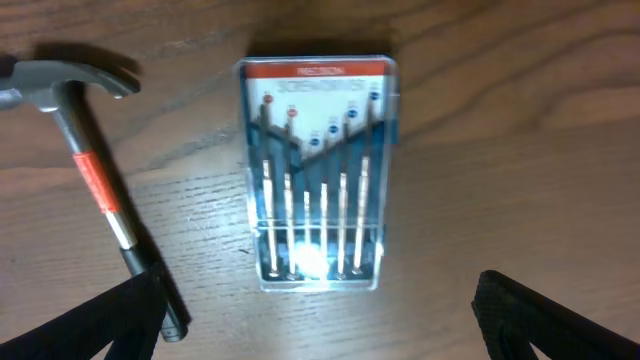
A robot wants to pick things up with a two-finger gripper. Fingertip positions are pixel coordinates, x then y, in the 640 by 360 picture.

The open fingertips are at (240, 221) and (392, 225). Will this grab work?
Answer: Yes

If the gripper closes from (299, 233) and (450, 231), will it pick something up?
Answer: No

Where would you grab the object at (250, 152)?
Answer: [[234, 185], [399, 183]]

